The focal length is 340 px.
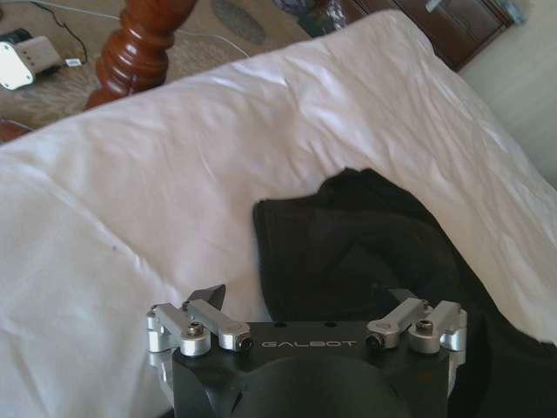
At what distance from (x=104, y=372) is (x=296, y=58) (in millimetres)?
486

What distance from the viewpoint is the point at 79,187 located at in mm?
204

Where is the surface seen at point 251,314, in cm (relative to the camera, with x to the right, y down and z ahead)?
(-1.9, 6.8, 23.1)

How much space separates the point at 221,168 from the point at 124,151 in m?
0.08

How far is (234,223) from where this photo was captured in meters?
0.26

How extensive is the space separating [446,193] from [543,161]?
129.59 inches

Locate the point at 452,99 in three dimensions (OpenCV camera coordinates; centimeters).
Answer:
(51.9, -34.5, 103.0)

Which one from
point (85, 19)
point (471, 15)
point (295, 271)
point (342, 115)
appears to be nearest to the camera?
point (295, 271)

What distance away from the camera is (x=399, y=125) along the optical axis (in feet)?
1.93

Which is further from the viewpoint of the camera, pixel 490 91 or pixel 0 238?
pixel 490 91

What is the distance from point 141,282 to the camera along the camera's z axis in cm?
19.7

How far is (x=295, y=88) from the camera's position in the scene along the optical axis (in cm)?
47.0

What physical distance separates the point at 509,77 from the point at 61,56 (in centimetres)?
319.5

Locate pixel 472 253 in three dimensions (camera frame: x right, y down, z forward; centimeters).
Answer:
(27.5, 5.7, 48.9)

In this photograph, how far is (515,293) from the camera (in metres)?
0.53

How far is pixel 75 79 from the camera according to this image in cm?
104.8

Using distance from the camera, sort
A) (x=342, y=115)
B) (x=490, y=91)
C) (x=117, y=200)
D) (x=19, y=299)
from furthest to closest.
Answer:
1. (x=490, y=91)
2. (x=342, y=115)
3. (x=117, y=200)
4. (x=19, y=299)

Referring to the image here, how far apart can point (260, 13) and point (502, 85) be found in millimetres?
2129

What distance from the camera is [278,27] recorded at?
2222mm

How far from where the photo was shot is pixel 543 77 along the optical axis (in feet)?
9.00

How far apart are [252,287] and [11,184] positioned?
0.15m

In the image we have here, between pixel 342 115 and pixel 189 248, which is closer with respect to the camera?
pixel 189 248

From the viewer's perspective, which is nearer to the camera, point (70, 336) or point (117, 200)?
point (70, 336)
